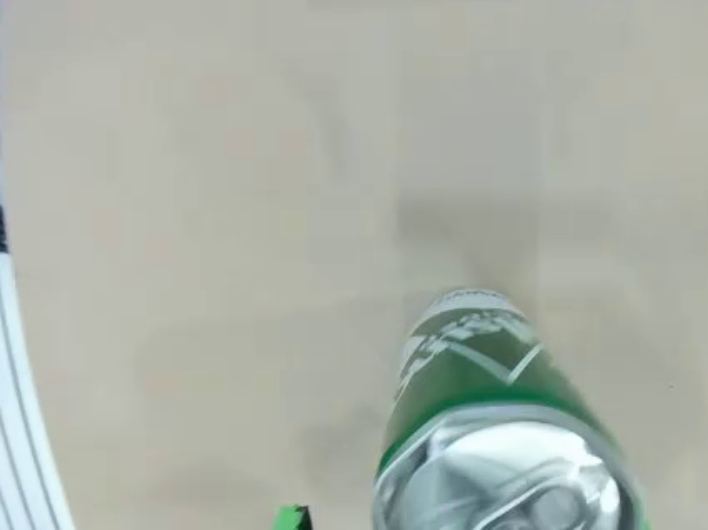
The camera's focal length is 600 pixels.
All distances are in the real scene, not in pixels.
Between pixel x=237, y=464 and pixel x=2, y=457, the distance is 31.7 centimetres.
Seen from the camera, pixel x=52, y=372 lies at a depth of 27.4 centimetres.
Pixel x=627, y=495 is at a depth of 9.9 centimetres.
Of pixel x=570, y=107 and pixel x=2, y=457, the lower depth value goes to pixel x=570, y=107.
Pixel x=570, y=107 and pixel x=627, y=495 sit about 16.5 centimetres from each other.
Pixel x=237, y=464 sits 26.3 centimetres from the camera.
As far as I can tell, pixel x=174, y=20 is 24.4 centimetres from the camera.
